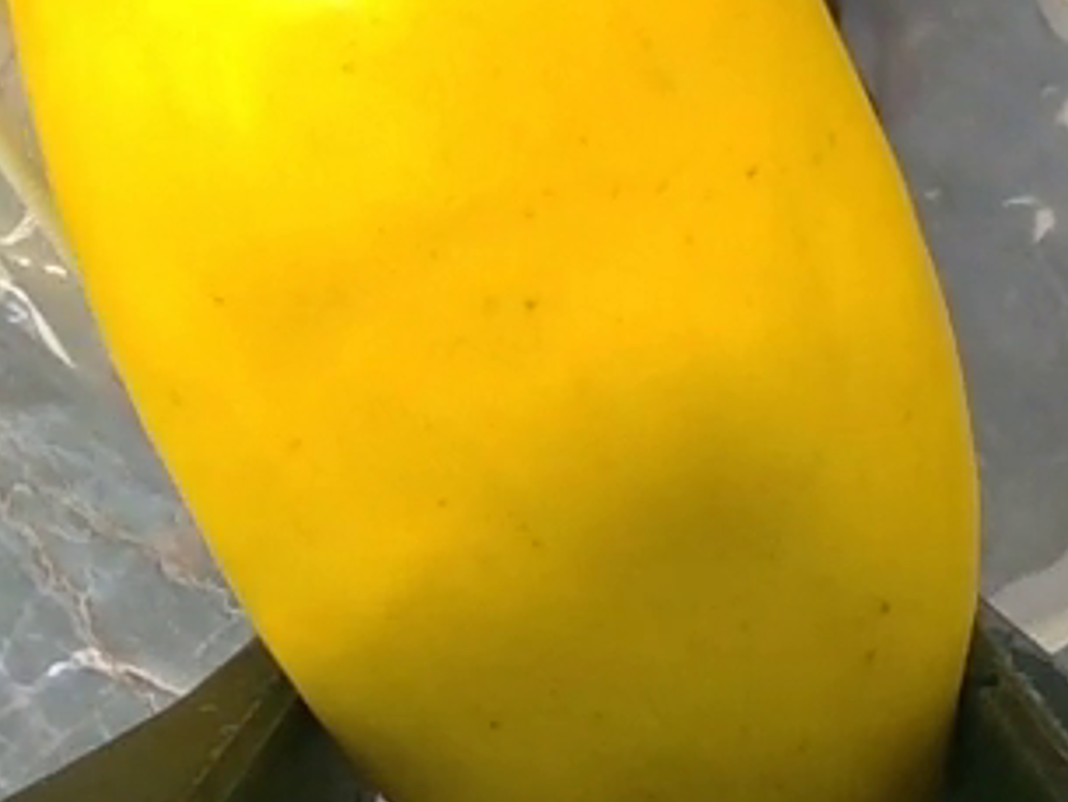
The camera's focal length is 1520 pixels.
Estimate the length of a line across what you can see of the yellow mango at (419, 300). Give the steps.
Physical size ≈ 5.3 cm
Edges: (144, 421), (869, 103)
Size in pixels = √((869 - 144)² + (421 - 103)²) = 792 px
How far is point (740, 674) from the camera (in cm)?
10.2
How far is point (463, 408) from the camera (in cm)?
9.2
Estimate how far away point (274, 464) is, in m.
0.097
